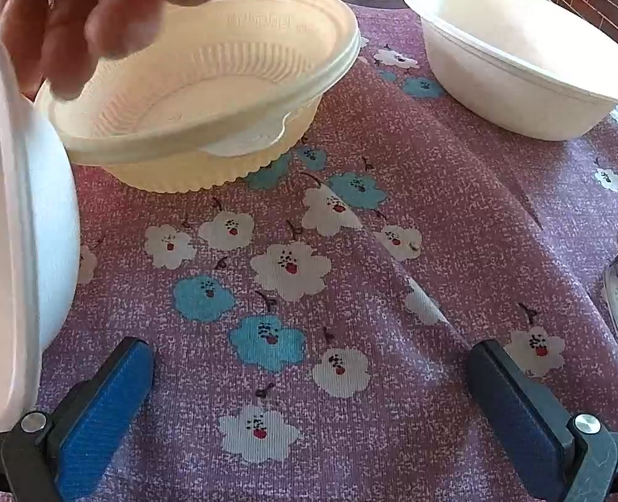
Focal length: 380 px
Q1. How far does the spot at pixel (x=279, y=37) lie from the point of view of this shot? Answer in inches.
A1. around 7.8 in

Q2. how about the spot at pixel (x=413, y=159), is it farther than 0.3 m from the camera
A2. nope

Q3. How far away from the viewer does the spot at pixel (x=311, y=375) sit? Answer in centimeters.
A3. around 12.5 cm

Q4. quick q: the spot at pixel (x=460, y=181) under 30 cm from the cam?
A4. yep

